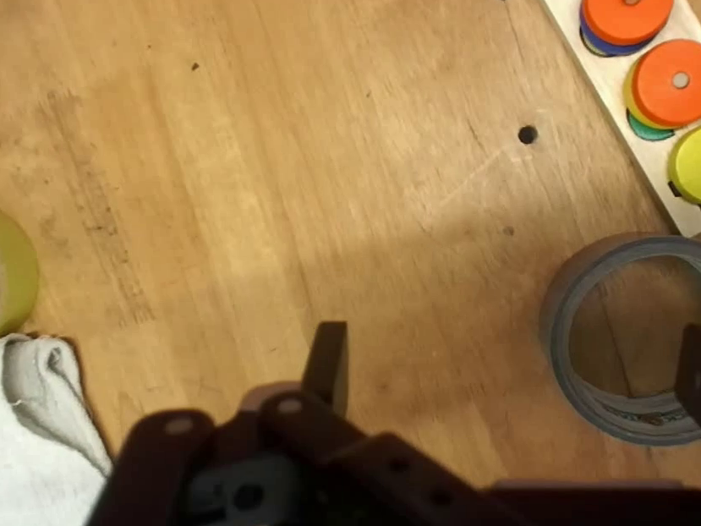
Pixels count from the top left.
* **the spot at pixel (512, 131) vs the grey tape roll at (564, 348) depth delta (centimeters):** 4.8
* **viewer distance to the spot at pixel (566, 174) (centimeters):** 30.1
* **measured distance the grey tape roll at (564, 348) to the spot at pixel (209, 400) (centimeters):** 19.8
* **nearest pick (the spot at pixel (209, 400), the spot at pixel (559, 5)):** spot at pixel (559, 5)
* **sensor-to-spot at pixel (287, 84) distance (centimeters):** 33.0
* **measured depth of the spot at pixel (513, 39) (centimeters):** 30.2
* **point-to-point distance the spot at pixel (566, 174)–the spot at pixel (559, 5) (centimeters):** 7.9
